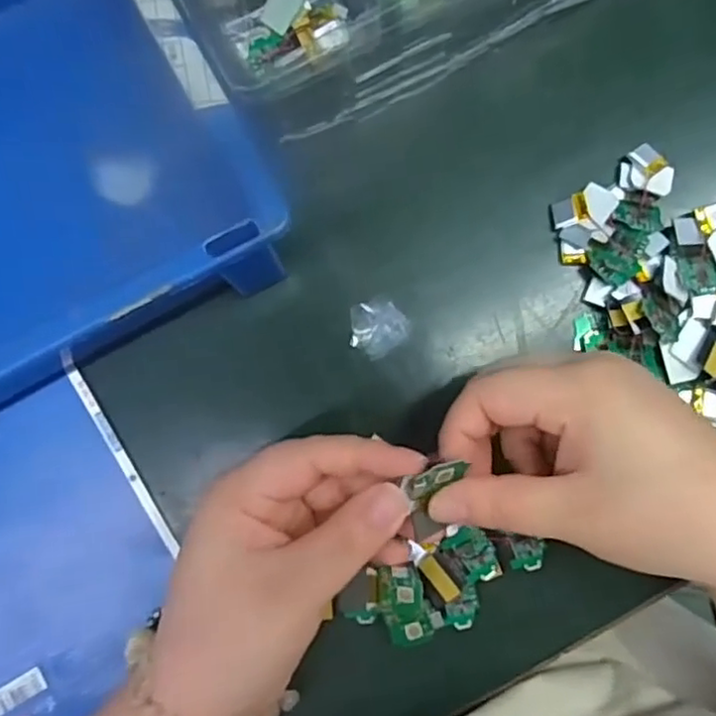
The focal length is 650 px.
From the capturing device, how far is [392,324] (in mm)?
320

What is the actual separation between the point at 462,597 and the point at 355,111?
0.236 m

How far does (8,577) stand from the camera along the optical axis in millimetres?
319

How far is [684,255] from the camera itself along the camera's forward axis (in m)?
0.313

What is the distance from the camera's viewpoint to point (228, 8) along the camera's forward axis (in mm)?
294

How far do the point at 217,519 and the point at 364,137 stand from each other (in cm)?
19.0

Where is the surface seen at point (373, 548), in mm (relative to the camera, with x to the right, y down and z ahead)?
(6, 69, 238)

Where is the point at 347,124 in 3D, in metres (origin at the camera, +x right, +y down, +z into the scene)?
(-0.005, -0.114, 0.311)

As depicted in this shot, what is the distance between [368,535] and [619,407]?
0.328 ft

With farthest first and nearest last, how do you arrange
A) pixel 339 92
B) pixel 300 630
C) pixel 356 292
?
pixel 356 292
pixel 339 92
pixel 300 630

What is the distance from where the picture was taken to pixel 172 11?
271mm

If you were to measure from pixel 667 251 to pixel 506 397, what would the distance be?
0.138 meters

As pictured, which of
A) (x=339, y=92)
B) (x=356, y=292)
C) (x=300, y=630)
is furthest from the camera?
(x=356, y=292)

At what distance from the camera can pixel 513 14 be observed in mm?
300

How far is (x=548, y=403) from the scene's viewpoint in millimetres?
236

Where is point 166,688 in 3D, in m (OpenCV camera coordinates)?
(-0.070, 0.121, 0.247)

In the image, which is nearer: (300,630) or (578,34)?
(300,630)

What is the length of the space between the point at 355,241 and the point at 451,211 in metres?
0.052

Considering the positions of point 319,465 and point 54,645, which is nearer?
point 319,465

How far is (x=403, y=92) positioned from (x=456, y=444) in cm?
17.7

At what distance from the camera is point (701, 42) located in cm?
34.0

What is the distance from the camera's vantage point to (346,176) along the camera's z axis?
0.315 metres

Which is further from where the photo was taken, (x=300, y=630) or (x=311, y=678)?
(x=311, y=678)
